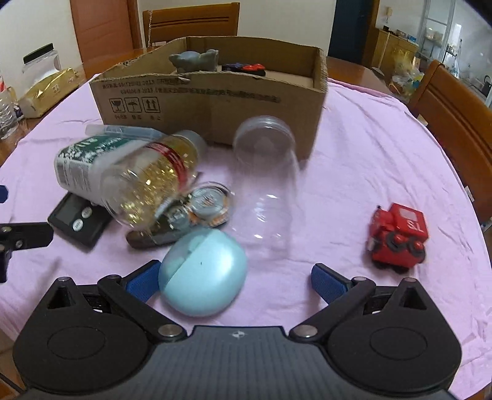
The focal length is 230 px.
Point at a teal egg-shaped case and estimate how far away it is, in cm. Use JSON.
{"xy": [204, 274], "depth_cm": 12.4}
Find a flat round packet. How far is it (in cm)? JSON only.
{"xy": [209, 202], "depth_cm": 17.1}
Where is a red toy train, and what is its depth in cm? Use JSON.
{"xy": [398, 237], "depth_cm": 13.4}
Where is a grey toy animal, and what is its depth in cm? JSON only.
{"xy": [197, 60], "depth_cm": 29.0}
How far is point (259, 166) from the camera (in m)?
0.199
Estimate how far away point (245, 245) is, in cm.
16.4
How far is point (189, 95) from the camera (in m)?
0.186
